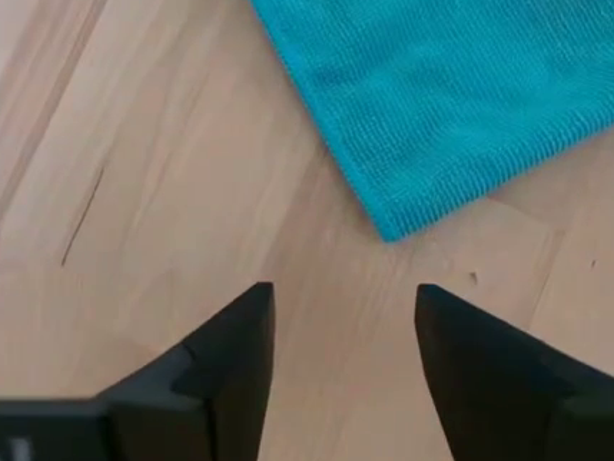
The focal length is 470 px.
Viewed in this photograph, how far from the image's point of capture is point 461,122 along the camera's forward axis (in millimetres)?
162

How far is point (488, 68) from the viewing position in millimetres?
166

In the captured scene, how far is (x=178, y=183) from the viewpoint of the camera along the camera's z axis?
0.17 meters

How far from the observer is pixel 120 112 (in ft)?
0.56

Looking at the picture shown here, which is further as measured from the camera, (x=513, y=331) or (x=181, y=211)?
(x=181, y=211)

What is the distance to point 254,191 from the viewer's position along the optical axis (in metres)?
0.17

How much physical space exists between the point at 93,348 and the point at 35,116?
0.09 m

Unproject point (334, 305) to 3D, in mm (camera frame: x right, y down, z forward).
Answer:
(10, 26, 165)

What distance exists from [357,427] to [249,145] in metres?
0.11

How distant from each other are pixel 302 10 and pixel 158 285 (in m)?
0.11

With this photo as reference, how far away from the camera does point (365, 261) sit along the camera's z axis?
0.546 ft

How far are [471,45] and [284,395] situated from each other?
0.14 m

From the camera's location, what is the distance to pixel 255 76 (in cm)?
17.2

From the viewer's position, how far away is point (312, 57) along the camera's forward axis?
0.538ft

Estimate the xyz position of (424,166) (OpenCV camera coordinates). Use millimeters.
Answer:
(40, -22, 160)

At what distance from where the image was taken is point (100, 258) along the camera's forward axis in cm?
16.6

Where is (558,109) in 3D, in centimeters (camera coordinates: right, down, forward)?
(8.7, -4.2, 16.1)

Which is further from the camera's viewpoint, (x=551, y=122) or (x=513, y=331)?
(x=551, y=122)

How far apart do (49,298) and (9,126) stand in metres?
0.07

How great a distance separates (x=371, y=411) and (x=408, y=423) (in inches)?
0.53
